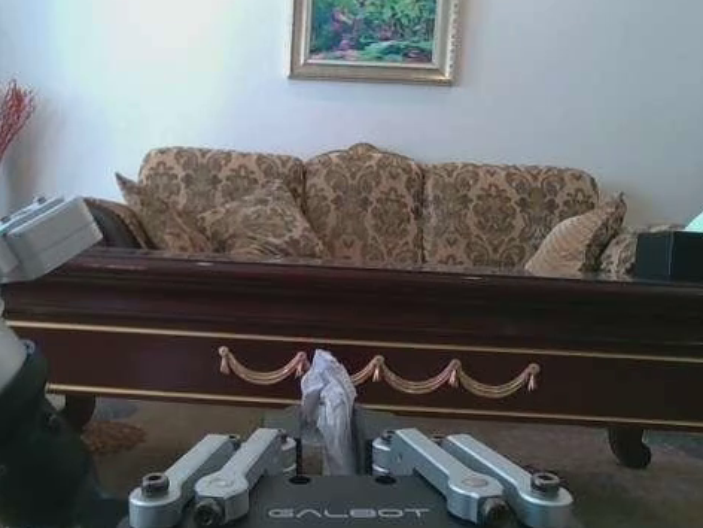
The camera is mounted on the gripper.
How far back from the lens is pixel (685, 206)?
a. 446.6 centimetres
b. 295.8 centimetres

b.

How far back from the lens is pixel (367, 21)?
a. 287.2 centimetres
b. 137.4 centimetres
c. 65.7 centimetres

a.

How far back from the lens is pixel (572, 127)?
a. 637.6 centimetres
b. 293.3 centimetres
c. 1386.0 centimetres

b.

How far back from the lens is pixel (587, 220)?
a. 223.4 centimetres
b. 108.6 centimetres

a.

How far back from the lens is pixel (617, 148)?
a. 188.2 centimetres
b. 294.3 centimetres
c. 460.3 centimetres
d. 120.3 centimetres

b.

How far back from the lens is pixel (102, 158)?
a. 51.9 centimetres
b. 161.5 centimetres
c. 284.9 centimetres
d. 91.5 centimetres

c.

